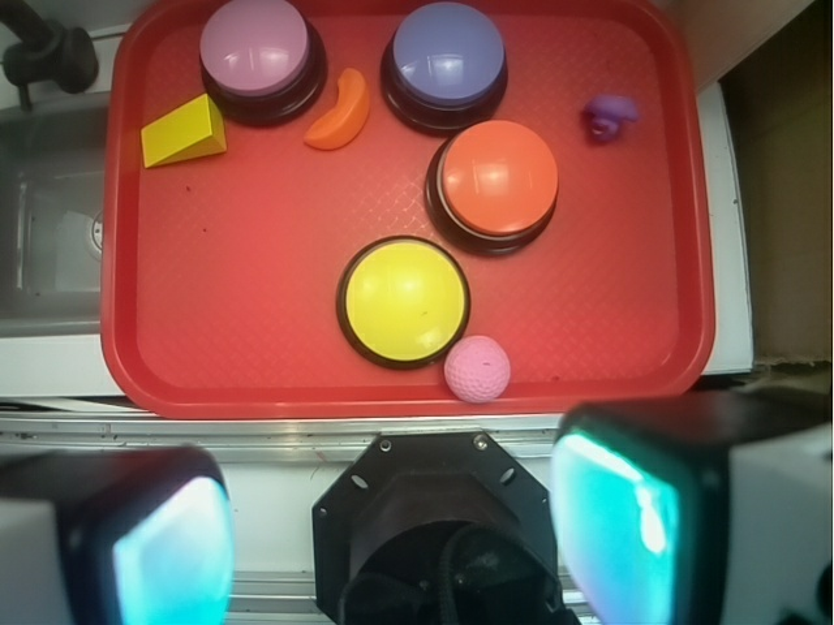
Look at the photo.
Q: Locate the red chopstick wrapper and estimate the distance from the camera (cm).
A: red chopstick wrapper not visible
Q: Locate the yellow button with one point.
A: x=404, y=301
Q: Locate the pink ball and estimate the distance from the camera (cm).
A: x=476, y=367, 26 centimeters
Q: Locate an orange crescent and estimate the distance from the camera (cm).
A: x=340, y=112, 28 centimeters
